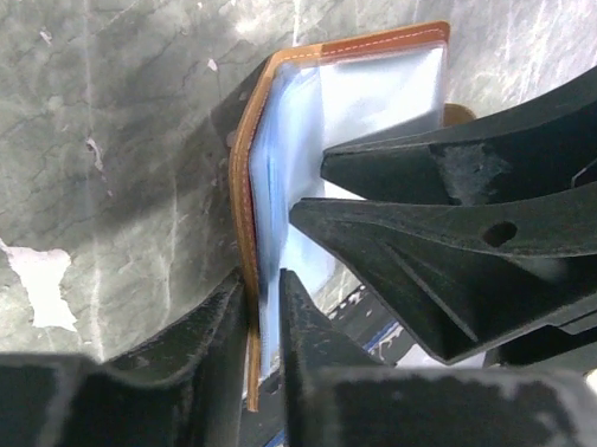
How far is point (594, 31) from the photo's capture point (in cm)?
38.3

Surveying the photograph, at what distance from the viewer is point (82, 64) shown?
0.413ft

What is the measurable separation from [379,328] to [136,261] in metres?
0.205

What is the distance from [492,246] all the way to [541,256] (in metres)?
0.013

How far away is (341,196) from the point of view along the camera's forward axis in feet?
0.730

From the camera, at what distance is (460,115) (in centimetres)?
25.8

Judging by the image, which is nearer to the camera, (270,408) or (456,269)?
(456,269)

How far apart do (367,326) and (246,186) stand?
19.8 centimetres

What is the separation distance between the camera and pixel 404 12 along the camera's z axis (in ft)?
0.691

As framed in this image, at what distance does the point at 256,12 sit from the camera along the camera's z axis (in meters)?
0.158

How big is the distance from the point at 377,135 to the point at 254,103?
80mm

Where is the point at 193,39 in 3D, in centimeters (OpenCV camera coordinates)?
(-3.3, -5.9, 14.6)

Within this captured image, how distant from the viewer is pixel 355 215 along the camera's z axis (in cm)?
15.7

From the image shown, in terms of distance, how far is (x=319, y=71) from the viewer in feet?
0.605

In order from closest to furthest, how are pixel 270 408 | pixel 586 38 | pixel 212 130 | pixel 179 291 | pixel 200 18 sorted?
pixel 200 18, pixel 212 130, pixel 179 291, pixel 270 408, pixel 586 38

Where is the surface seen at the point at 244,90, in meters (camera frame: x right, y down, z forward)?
(-0.020, -0.048, 0.167)

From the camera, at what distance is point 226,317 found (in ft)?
0.328

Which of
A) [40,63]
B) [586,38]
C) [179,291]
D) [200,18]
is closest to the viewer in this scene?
[40,63]

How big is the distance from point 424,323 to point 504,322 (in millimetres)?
32

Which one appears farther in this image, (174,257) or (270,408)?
(270,408)

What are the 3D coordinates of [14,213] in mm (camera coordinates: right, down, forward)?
(-81, -3, 129)

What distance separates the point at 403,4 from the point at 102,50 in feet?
0.455

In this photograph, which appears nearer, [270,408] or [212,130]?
[212,130]
